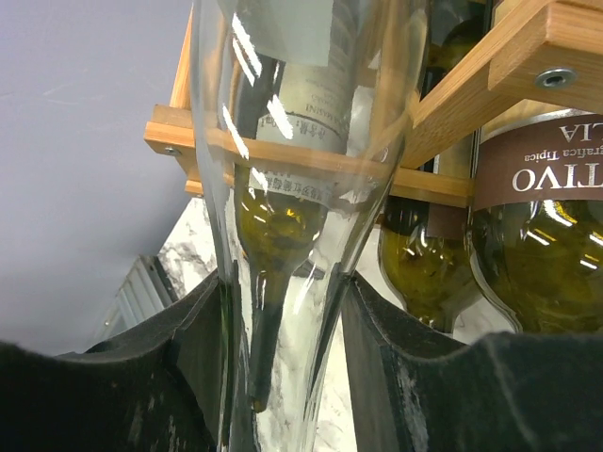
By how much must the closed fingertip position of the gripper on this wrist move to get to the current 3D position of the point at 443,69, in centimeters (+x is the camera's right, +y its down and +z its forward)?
(9.0, -11.6, 7.2)

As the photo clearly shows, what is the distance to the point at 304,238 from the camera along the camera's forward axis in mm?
110

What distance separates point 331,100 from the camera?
10.1 centimetres

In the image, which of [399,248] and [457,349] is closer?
[457,349]

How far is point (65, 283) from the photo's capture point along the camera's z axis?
1.859ft

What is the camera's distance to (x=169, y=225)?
2.002ft

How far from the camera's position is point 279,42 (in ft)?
0.33

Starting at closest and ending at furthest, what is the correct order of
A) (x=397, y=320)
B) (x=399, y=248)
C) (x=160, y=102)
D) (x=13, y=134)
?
(x=397, y=320) → (x=399, y=248) → (x=13, y=134) → (x=160, y=102)

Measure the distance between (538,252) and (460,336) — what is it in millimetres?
198

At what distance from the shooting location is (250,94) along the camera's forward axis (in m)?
0.10

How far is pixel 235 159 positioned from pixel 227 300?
46mm

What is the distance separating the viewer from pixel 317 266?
4.51 inches

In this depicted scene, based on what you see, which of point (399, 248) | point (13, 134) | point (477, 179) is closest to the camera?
point (477, 179)

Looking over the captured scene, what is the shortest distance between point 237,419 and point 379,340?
0.224ft

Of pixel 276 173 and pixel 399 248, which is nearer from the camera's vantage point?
pixel 276 173

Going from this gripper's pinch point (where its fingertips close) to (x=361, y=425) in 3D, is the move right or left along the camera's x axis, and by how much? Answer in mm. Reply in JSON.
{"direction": "right", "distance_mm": 22}

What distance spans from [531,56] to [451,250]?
14.8cm

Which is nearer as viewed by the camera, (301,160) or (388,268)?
(301,160)

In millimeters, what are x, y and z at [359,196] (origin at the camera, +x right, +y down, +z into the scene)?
(17, -10, 111)

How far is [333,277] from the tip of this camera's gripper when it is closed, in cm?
3.4

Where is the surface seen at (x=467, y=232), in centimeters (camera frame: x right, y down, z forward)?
(6.5, 0.1, 14.6)

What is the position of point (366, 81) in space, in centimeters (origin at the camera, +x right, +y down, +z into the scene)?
(1.7, -4.2, 10.4)

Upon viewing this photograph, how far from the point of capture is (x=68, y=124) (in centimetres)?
44.6

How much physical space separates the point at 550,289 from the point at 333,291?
7.0cm

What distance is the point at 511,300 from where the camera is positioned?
0.412 ft

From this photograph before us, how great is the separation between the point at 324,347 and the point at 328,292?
0.065ft

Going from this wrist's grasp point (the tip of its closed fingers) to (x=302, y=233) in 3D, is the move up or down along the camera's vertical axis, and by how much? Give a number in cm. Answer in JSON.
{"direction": "up", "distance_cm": 1.8}
